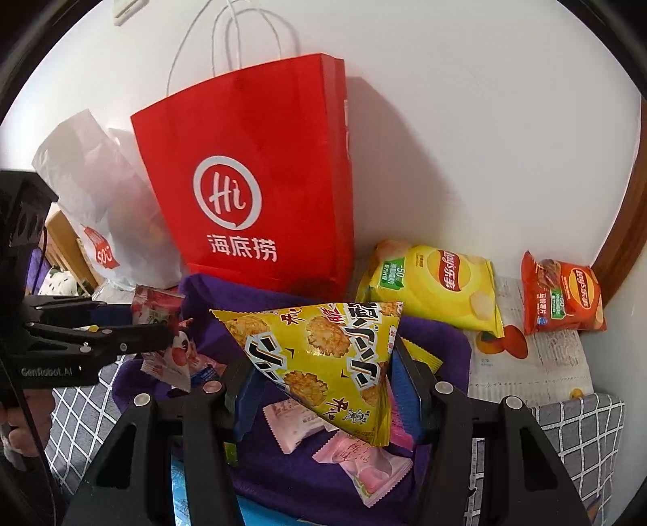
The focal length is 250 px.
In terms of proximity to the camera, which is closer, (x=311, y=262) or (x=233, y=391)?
(x=233, y=391)

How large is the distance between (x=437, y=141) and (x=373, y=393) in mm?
273

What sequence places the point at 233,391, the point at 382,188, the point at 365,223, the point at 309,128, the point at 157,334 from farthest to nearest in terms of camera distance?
the point at 365,223 > the point at 382,188 > the point at 309,128 > the point at 157,334 > the point at 233,391

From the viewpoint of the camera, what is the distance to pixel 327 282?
268mm

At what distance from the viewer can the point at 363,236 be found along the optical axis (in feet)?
1.151

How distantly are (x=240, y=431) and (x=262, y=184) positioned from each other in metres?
0.195

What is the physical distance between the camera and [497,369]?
22.4 centimetres

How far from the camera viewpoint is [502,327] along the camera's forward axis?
0.812 feet

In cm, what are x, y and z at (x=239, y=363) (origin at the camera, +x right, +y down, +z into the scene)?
(-3.6, 3.5, 9.2)

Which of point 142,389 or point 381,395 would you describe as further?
point 142,389

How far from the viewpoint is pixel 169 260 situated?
324 millimetres

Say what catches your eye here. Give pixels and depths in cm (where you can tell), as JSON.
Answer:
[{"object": "grey checked cloth", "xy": [578, 437]}, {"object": "white plastic bag", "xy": [101, 210]}, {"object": "yellow triangular rice-cracker bag", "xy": [324, 356], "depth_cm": 9.3}, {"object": "red paper bag", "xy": [251, 194], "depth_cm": 21.7}, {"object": "orange chip bag", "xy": [562, 295]}, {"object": "yellow chip bag", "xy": [433, 283], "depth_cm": 27.3}]

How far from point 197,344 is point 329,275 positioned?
0.605 ft

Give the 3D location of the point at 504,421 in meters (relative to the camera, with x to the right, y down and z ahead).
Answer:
(0.055, 0.046, 0.054)

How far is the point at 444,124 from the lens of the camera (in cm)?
22.3

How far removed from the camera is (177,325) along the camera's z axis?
146 millimetres

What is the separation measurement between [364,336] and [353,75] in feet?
0.880

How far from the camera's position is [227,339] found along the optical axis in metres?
0.277
